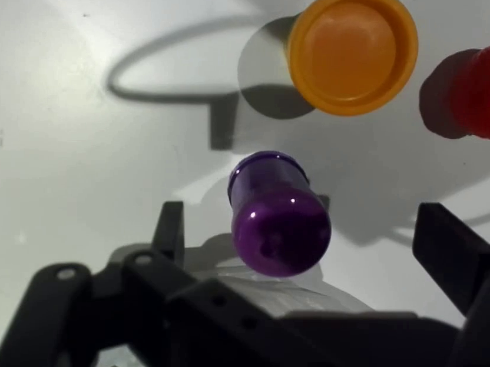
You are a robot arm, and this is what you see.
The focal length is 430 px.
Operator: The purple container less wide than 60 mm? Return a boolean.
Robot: true
